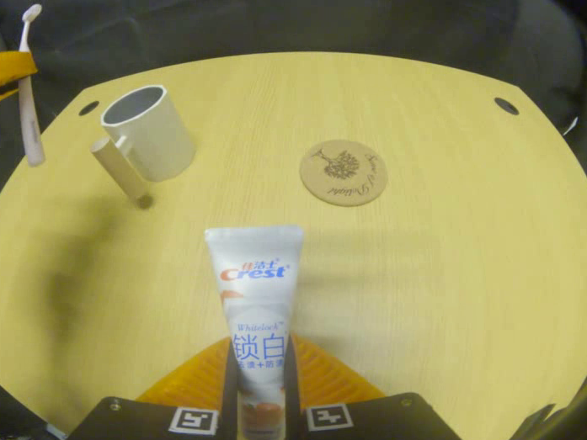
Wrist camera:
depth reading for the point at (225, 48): 20.7 inches.
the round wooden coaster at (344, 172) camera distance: 11.6 inches.
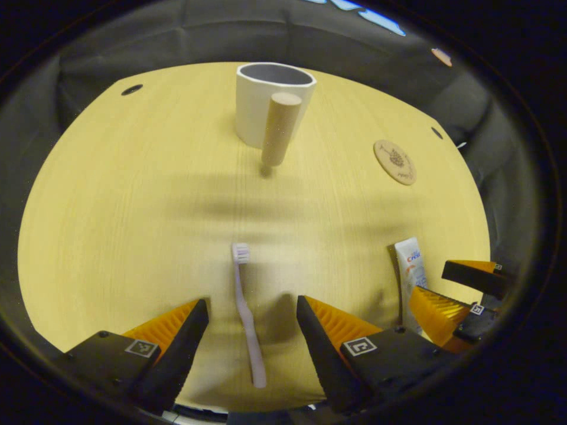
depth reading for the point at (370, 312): 6.6 inches.
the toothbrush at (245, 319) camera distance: 5.3 inches.
